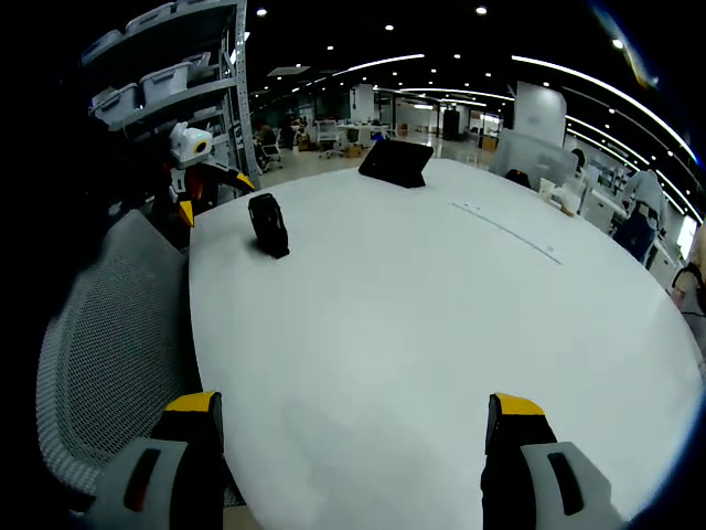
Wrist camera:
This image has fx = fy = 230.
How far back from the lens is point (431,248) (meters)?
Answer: I'd say 0.361 meters.
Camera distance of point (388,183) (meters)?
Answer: 0.617 meters, roughly.
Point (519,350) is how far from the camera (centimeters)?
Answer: Its depth is about 21.1 centimeters.
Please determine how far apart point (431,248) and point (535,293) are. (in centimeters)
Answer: Close to 18.5 centimeters.
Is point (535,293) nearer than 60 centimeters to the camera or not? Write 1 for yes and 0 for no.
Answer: 1
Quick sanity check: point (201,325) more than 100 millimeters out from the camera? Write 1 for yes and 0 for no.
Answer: 1
